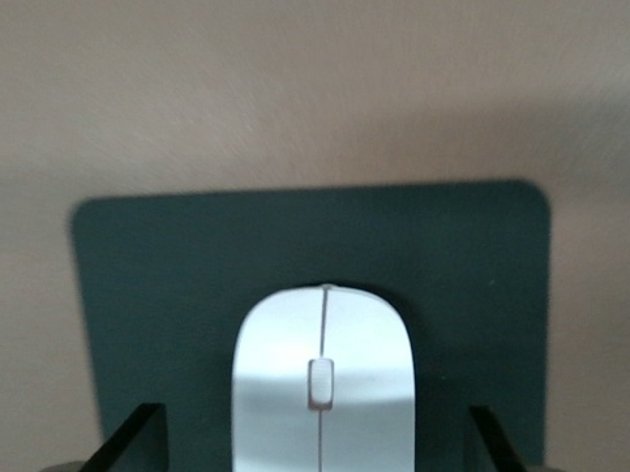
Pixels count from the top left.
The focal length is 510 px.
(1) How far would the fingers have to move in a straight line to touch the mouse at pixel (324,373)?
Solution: 0.028 metres.
